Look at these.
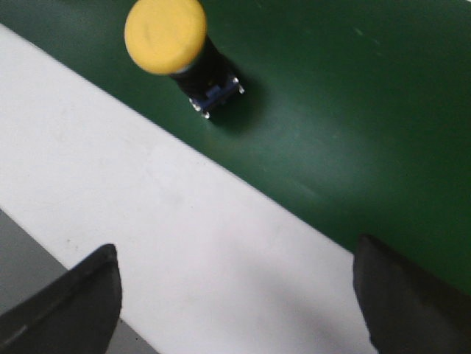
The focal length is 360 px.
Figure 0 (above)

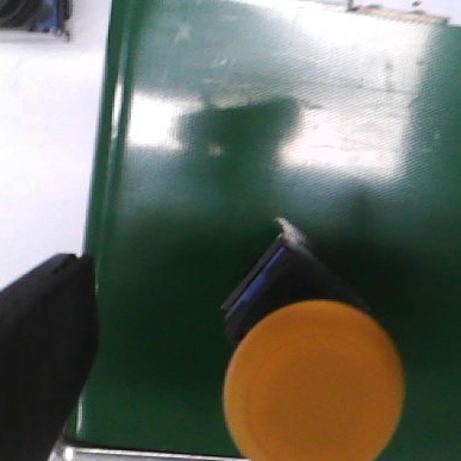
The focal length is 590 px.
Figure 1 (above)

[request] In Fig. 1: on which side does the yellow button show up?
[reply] right
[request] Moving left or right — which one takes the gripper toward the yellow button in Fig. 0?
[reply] left
